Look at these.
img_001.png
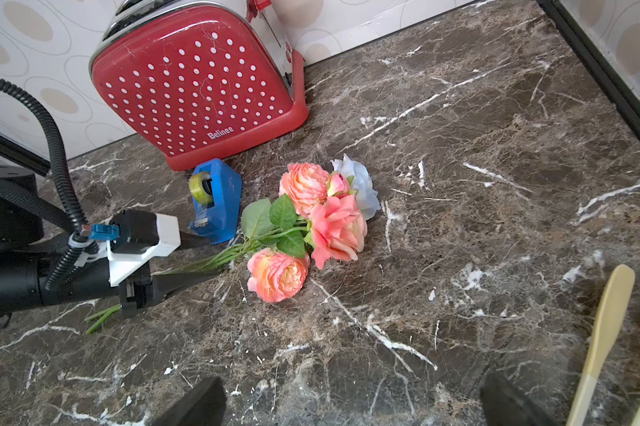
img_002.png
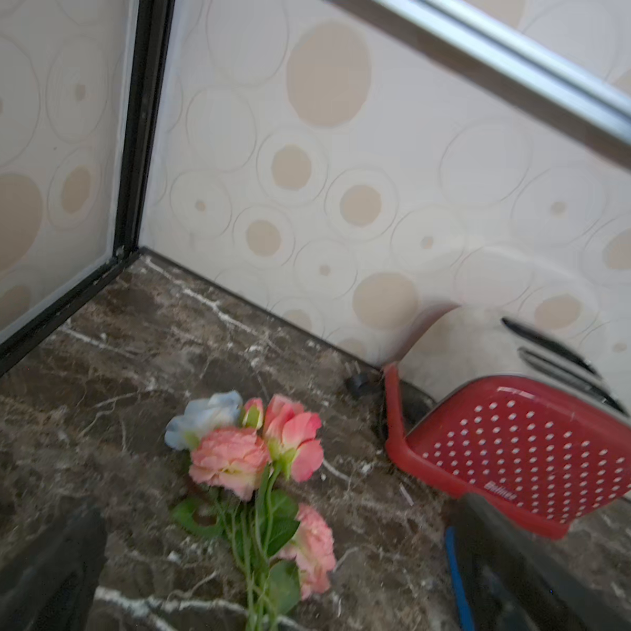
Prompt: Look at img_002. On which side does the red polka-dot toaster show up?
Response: Right

